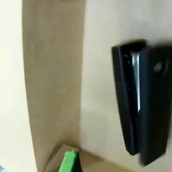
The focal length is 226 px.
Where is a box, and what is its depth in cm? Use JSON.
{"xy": [55, 60], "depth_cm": 21.2}
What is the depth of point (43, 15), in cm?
17.8
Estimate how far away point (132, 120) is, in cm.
21.5
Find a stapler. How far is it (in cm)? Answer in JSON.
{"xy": [144, 104], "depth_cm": 19.8}
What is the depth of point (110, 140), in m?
0.280
